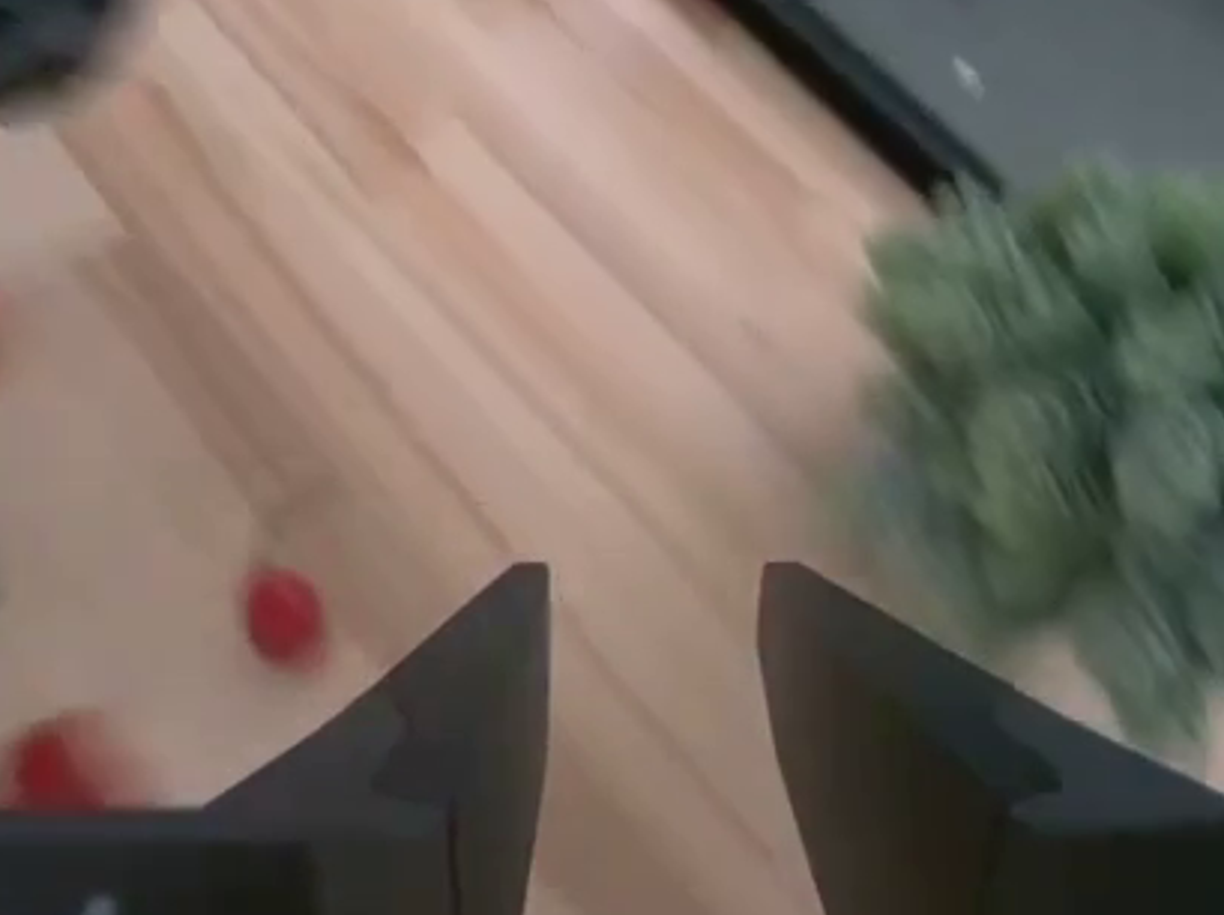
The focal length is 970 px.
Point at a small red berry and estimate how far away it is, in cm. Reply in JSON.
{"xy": [279, 599], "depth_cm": 24.9}
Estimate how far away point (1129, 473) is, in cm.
19.1
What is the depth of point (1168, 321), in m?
0.204
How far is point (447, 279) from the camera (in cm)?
32.3
